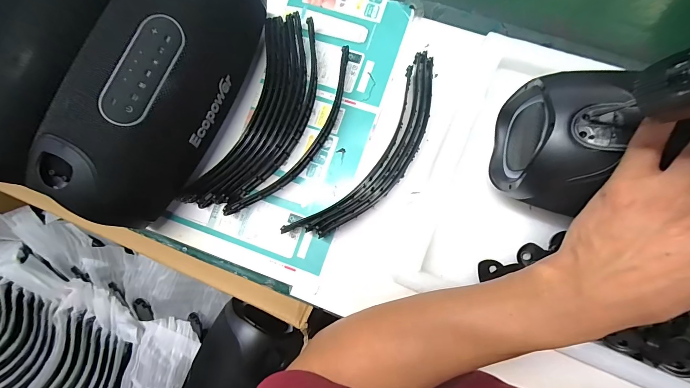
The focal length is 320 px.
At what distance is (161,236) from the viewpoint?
1.284 feet

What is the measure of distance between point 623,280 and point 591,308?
0.087ft

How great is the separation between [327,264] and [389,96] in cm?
21.5

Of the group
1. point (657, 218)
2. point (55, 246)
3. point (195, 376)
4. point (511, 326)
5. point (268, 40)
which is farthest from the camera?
point (55, 246)

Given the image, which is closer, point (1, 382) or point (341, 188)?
point (341, 188)

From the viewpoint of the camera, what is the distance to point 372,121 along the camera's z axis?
0.388m

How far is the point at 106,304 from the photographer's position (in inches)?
18.74

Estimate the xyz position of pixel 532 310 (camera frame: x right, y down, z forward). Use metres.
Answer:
(0.135, 0.084, 0.229)

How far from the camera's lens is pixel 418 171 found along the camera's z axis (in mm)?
370

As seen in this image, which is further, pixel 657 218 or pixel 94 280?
pixel 94 280

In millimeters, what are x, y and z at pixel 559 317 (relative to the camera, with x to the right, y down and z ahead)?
(149, 86, 221)

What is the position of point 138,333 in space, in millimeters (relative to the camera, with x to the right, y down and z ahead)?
(-306, 207, 471)

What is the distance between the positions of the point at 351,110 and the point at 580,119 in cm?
23.3

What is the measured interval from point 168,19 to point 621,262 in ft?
1.320

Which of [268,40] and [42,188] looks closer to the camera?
[42,188]

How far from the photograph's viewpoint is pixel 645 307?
208 mm

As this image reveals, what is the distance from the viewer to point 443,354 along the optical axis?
25.2 centimetres

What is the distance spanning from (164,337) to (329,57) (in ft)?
1.532

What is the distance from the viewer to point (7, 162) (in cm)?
31.7

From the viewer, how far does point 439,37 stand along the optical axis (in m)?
0.386

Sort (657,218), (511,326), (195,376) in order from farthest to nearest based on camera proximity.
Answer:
(195,376) > (511,326) > (657,218)

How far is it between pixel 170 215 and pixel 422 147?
1.049ft

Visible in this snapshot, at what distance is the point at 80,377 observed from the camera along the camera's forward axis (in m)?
0.485
